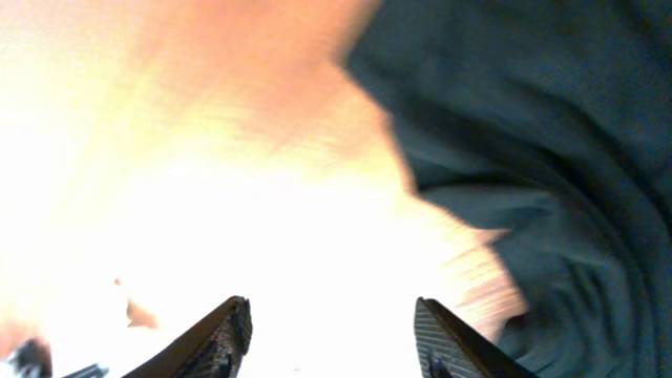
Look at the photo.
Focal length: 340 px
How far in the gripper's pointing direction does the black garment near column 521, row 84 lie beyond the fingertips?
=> 5.5 in
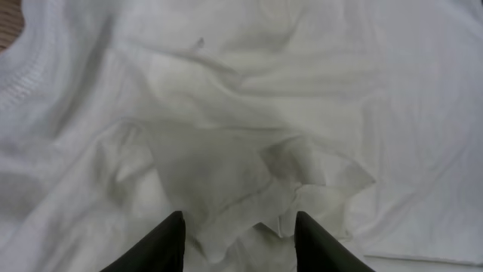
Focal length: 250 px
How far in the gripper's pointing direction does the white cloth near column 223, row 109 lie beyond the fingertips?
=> 2.6 in
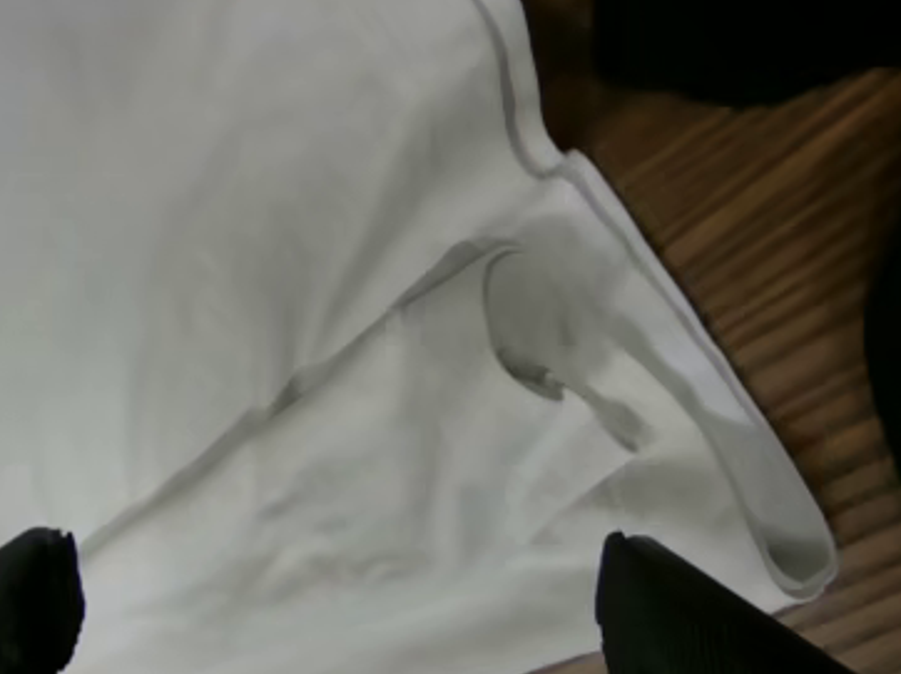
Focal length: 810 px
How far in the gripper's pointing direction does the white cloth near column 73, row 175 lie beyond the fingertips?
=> 5.7 in
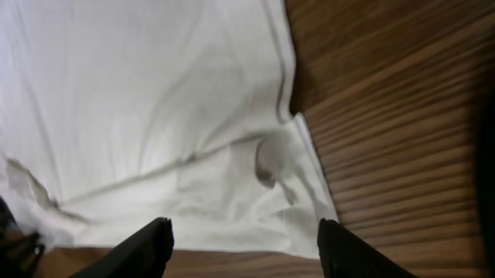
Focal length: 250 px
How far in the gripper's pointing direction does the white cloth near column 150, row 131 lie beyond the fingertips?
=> 5.2 in
